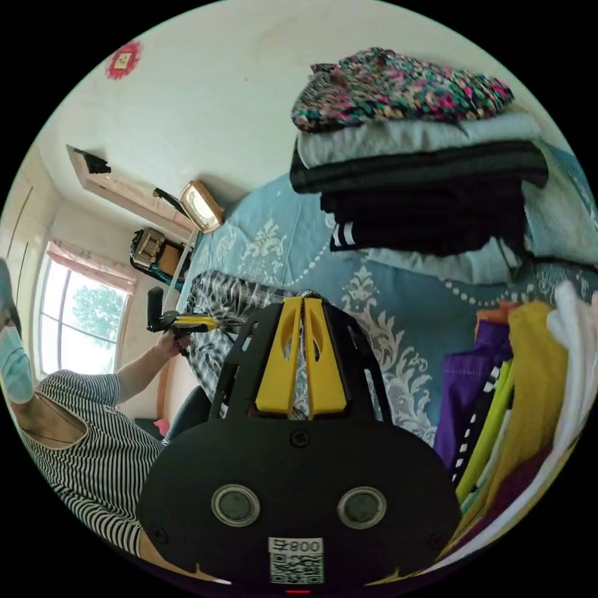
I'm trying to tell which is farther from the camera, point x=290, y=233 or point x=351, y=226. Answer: point x=290, y=233
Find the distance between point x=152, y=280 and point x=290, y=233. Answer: 119.7 inches
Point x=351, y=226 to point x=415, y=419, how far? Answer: 12.2 inches
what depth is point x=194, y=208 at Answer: 37.5 inches
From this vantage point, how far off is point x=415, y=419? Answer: 7.3 inches
